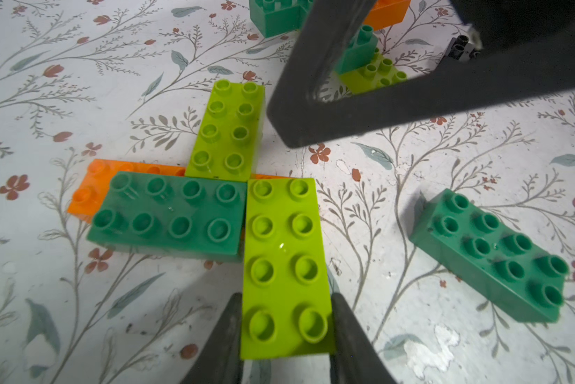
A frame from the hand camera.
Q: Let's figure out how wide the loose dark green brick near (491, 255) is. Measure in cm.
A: 3.6
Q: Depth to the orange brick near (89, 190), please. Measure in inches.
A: 4.6
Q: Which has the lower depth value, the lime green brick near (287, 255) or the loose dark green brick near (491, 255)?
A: lime green brick
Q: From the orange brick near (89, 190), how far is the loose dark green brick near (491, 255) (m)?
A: 0.206
